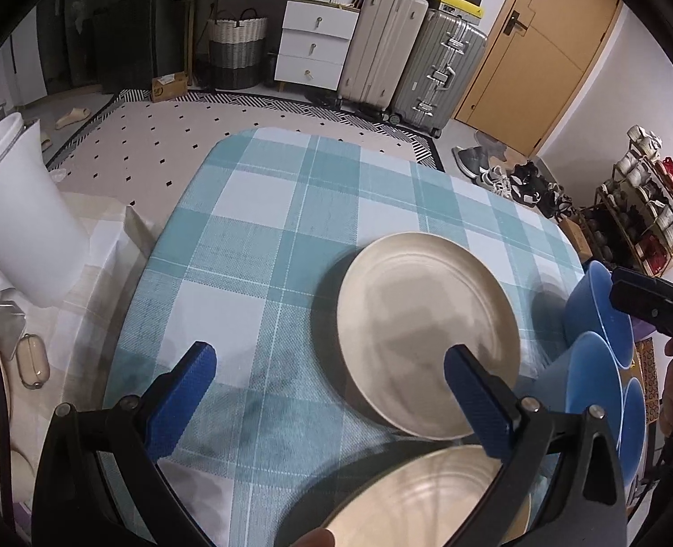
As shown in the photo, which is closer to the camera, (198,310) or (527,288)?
(198,310)

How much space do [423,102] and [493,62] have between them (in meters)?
1.07

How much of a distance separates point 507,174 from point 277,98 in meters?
1.92

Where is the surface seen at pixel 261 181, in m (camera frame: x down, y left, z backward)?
(-0.121, 0.098, -0.336)

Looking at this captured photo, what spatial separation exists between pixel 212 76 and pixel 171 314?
6.523 ft

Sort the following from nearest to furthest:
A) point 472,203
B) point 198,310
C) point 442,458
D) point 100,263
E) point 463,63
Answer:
point 442,458 → point 198,310 → point 100,263 → point 472,203 → point 463,63

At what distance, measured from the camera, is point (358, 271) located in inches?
10.67

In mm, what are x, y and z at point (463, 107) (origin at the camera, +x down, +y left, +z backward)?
(-1564, -1221, -2026)

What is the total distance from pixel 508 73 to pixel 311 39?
1816 millimetres

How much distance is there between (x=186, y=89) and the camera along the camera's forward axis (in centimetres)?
136.7

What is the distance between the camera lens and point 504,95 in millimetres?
1791

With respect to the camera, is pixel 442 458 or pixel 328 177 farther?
pixel 328 177

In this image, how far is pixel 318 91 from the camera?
5.247ft

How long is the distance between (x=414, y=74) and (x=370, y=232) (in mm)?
1655

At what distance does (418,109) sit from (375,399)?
1895 mm

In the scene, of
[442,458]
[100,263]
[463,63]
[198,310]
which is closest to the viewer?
[442,458]

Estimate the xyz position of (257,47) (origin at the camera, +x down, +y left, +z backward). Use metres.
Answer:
(-1.527, 0.531, -1.303)

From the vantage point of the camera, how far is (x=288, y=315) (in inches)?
10.08

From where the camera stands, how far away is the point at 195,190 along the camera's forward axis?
0.994 ft

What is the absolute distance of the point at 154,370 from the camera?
0.19 meters

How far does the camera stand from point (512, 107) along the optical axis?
6.124 ft

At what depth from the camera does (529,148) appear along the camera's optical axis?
220.4 centimetres

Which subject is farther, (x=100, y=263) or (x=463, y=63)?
(x=463, y=63)
